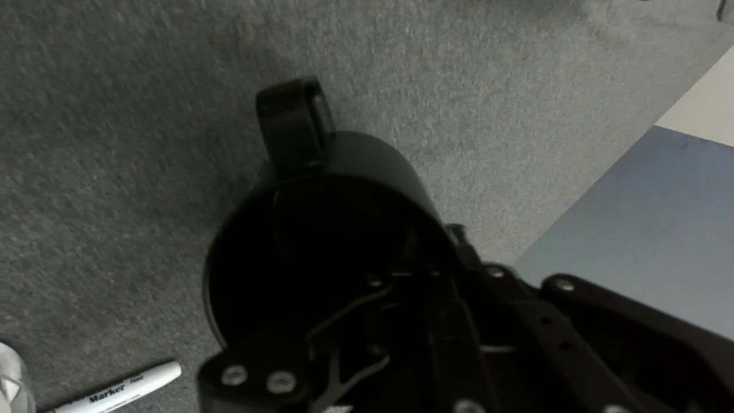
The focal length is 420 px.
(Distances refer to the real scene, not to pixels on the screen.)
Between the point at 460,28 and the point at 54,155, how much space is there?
0.730 feet

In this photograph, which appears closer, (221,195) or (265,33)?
(265,33)

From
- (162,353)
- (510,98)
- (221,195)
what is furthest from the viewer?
(510,98)

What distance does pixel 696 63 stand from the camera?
2.003ft

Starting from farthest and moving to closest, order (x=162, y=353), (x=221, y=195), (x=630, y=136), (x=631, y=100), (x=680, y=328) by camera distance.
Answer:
(x=630, y=136) → (x=631, y=100) → (x=162, y=353) → (x=221, y=195) → (x=680, y=328)

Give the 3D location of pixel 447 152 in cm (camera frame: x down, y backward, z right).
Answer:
(-4.2, -31.1, 5.9)

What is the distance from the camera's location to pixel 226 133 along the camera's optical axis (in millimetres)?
194

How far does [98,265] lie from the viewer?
184 mm

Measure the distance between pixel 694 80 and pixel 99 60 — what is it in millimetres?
779

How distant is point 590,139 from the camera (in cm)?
47.6

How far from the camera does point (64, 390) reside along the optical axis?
19.9 cm

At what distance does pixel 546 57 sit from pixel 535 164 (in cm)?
11.3

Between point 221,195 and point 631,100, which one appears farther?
point 631,100

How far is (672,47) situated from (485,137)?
1.191ft

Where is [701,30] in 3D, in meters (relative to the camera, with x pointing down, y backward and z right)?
(-0.234, -0.555, 0.438)

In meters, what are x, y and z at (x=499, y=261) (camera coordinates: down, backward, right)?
(0.059, -0.467, 0.146)

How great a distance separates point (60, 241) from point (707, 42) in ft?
2.550

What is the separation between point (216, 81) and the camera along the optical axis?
180 mm

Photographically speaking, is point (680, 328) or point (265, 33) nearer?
point (680, 328)

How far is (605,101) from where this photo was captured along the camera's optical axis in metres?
0.456

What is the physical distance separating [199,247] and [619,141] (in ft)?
1.780

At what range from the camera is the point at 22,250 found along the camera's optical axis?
162 millimetres

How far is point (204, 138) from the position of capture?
188 mm
